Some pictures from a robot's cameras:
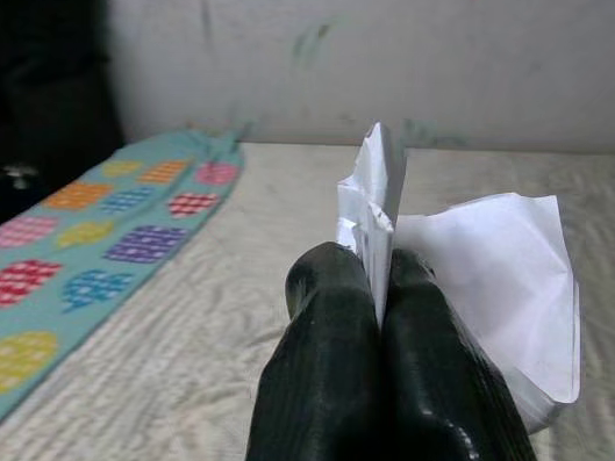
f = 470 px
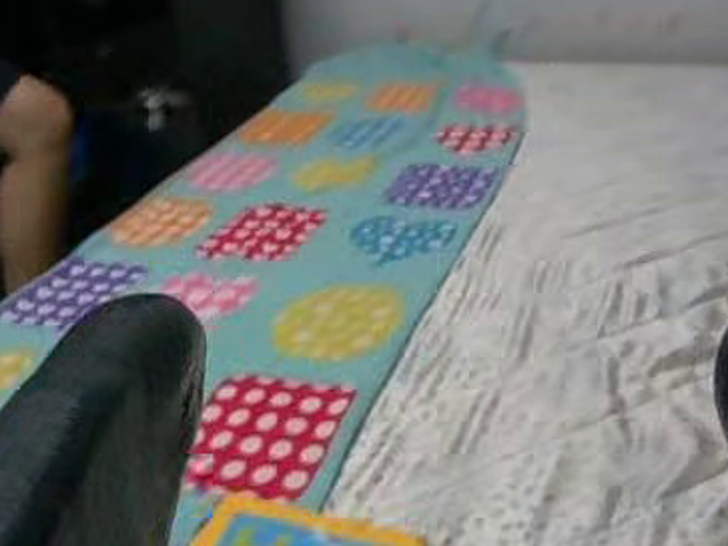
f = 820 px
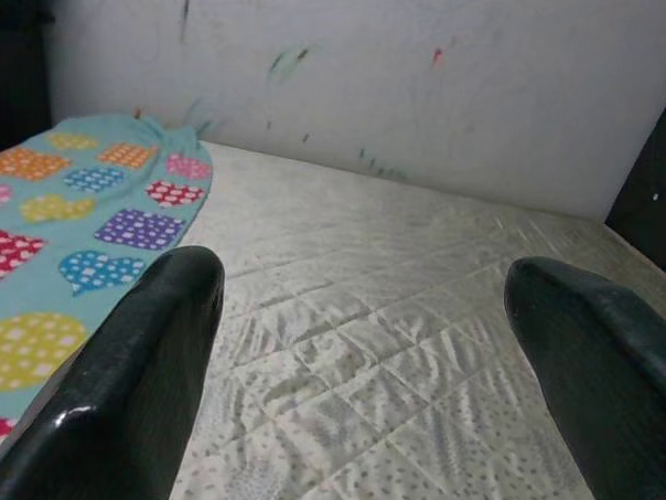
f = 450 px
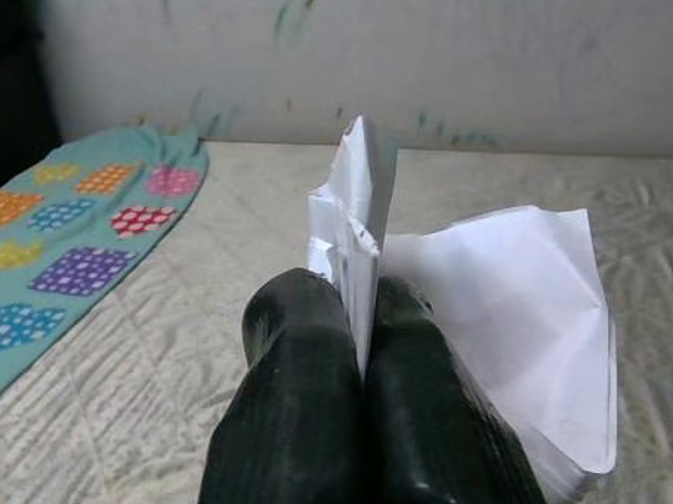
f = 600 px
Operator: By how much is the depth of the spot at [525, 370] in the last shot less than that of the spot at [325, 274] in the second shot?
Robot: 0.823 m
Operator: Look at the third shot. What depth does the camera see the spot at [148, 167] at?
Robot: 1.107 m
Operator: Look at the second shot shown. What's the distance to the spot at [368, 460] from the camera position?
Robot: 0.664 m
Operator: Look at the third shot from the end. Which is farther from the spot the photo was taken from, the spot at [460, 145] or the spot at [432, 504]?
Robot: the spot at [460, 145]
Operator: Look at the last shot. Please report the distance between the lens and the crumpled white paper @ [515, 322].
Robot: 0.112 m
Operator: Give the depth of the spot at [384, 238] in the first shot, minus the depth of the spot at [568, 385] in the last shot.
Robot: -0.024 m
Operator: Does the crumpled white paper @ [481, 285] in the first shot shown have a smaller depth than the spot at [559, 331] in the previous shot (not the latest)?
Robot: no
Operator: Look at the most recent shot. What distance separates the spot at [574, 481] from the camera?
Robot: 0.089 m
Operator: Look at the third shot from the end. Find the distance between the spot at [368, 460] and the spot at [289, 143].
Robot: 0.739 m
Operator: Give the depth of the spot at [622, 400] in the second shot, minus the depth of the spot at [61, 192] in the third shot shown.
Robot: -0.235 m
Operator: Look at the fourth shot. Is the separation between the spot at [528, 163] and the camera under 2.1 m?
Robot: yes
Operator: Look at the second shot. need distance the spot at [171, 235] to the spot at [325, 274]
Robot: 0.245 m
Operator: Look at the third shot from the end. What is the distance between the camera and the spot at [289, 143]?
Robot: 1.300 m
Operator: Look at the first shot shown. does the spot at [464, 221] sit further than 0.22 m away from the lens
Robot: no
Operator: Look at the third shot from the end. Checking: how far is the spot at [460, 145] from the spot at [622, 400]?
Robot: 0.634 m
